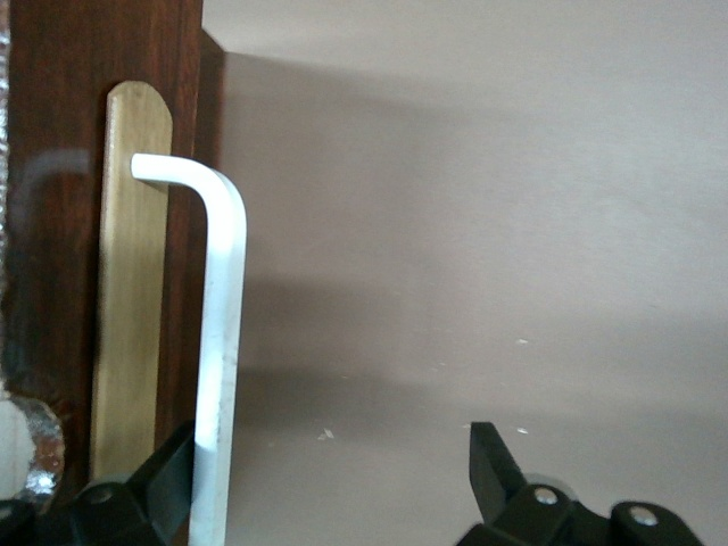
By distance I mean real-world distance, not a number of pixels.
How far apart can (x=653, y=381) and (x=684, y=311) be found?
0.044 metres

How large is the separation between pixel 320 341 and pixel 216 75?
182 millimetres

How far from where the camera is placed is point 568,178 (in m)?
0.254

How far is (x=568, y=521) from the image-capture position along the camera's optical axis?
0.318ft

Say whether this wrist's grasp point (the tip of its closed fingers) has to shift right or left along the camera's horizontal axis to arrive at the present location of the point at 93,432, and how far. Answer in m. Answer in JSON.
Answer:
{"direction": "left", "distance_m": 0.072}

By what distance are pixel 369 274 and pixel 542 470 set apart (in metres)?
0.159

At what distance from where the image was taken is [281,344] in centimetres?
28.4

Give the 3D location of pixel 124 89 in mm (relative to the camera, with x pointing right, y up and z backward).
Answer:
(-75, 58, -135)

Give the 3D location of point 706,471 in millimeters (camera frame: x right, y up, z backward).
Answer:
(196, -112, -253)

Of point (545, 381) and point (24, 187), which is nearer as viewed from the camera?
point (24, 187)

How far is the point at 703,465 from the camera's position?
0.253 metres

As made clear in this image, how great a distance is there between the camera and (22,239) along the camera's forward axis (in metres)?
0.111

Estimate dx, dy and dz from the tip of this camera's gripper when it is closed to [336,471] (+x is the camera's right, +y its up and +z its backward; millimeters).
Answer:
(-10, -63, -120)

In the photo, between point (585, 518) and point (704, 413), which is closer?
point (585, 518)

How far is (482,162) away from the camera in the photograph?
0.260 m

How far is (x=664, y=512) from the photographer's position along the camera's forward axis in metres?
0.096

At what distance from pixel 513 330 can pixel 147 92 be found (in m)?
0.220

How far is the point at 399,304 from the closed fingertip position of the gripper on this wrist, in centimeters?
12.1

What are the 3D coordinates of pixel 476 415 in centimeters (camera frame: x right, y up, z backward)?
(6.6, -8.5, -27.0)

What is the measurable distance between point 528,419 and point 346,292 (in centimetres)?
13.5

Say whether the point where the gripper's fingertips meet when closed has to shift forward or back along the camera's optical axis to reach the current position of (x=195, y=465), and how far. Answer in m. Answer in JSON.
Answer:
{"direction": "back", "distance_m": 0.030}

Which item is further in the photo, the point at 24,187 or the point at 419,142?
the point at 419,142

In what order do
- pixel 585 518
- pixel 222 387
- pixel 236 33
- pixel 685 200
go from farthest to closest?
pixel 236 33
pixel 685 200
pixel 222 387
pixel 585 518

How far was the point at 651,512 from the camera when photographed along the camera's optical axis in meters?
0.096

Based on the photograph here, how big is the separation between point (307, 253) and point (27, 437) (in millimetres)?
178

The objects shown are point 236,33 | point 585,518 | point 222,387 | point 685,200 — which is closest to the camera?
point 585,518

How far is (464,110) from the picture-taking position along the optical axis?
259 mm
